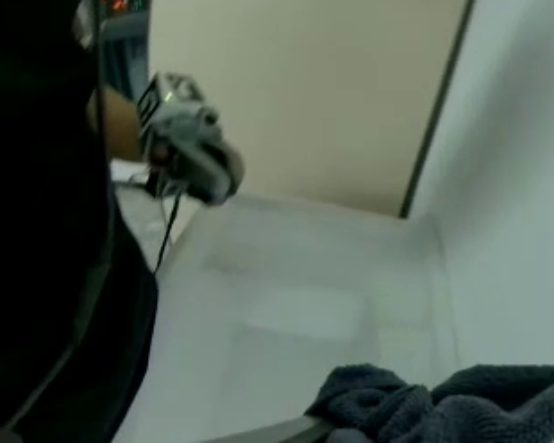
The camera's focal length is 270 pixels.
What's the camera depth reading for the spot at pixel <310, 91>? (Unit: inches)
31.2

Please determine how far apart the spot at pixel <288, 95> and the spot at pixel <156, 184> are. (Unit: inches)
23.4

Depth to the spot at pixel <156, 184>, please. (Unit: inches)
13.6

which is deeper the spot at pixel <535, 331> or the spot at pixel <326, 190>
spot at pixel <326, 190>

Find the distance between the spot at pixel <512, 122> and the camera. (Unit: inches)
11.7

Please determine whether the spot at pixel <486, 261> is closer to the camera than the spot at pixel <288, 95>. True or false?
true

